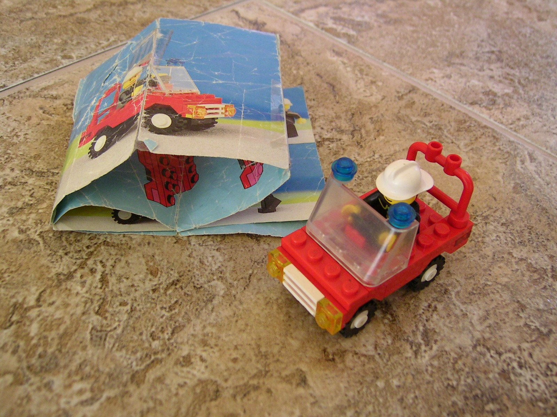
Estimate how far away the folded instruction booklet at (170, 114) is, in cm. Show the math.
Endpoints: (60, 177), (323, 177)
Actual size ≈ 10.9 cm
Apparent size = 323 - 60 = 263 px
Focal length ≈ 580 px
Depth = focal length * actual size / apparent size = 580 * 10.9 / 263 = 24.0 cm
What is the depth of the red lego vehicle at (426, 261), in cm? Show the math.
Endpoints: (296, 300), (469, 174)
Actual size ≈ 6.8 cm
Apparent size = sqrt((469 - 296)^2 + (300 - 174)^2) = 214 px
Depth = focal length * actual size / apparent size = 580 * 6.8 / 214 = 18.4 cm
